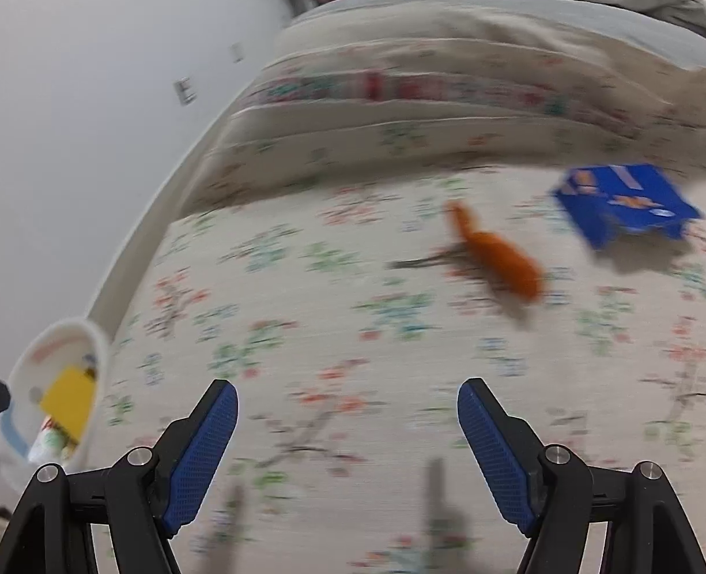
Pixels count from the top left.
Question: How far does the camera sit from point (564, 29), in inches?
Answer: The camera is 7.4 inches from point (564, 29).

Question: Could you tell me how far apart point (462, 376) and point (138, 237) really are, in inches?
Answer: My estimate is 34.5 inches.

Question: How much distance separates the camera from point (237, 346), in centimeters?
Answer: I'd estimate 19.5 centimeters.

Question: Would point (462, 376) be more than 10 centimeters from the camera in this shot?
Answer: yes

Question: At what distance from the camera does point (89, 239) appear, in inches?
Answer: Maybe 24.8 inches.

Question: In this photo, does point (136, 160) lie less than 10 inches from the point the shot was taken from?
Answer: no

